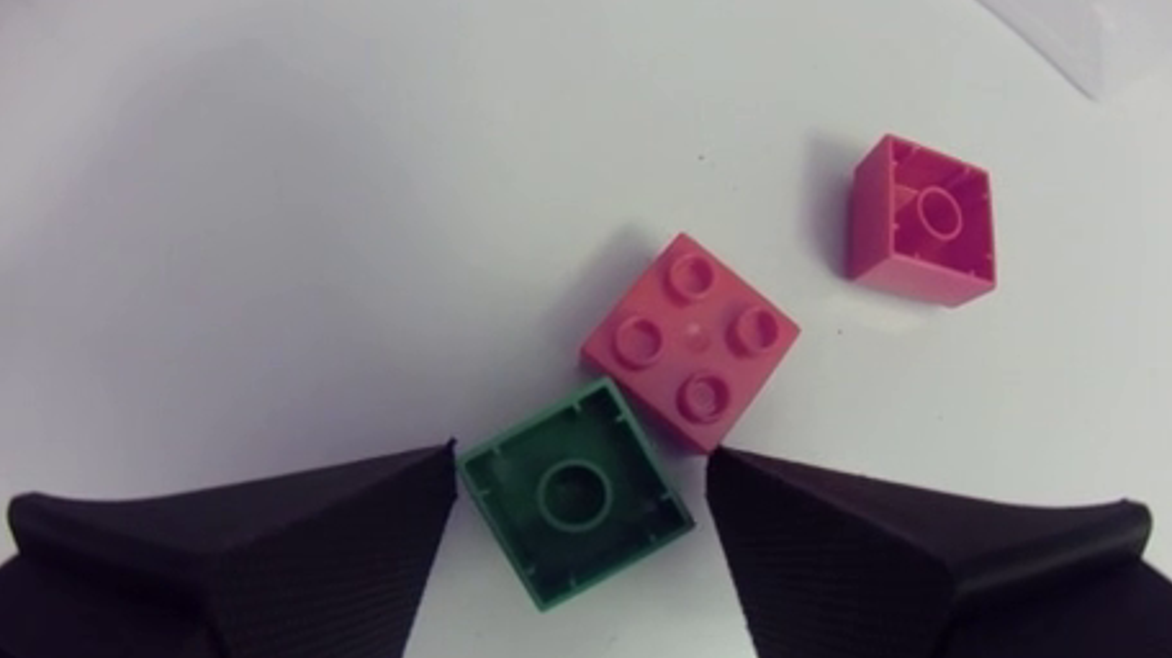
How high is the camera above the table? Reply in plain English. The camera is 12.5 centimeters above the table.
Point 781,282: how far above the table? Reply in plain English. Measured up from the table, point 781,282 is at 0.0 centimeters.
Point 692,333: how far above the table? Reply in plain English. Relative to the table, the height of point 692,333 is 1.8 centimeters.
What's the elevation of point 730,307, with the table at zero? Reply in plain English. Point 730,307 is 1.8 centimeters above the table.
